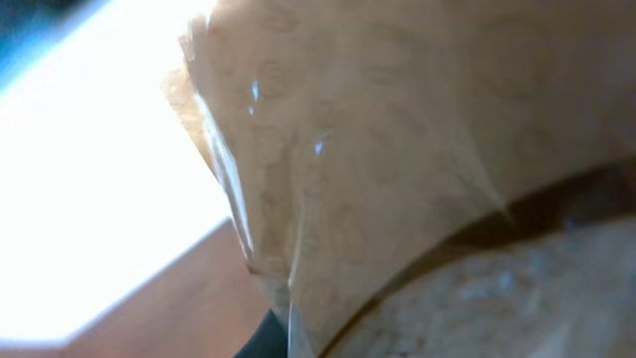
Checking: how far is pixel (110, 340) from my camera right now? 62.6 centimetres
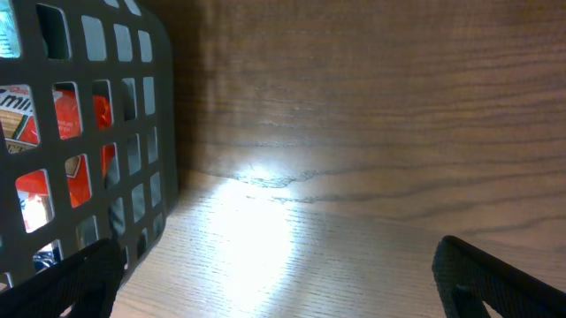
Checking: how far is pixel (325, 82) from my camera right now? 22.0 centimetres
